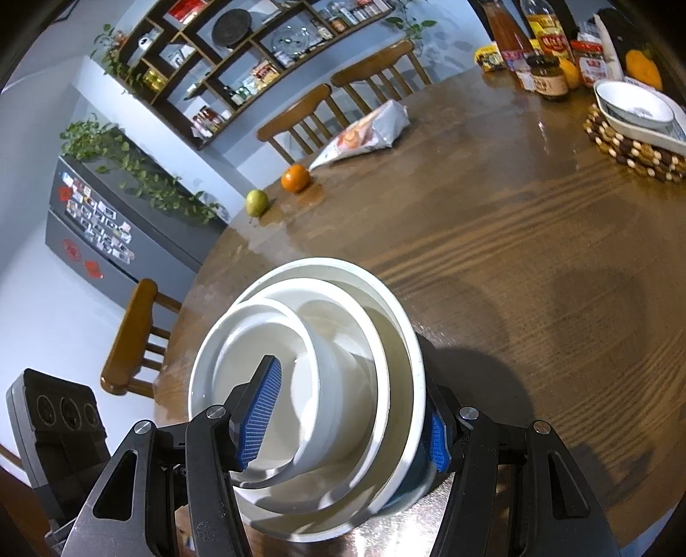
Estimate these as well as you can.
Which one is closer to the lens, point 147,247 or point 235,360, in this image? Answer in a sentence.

The nearer one is point 235,360.

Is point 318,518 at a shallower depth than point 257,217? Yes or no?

yes

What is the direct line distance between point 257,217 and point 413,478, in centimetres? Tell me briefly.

Looks like 57 centimeters.

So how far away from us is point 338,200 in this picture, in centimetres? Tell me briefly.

Close to 37 centimeters.

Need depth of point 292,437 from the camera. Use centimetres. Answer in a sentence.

Its depth is about 12 centimeters.

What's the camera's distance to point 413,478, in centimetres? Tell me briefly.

Estimated at 11 centimeters.

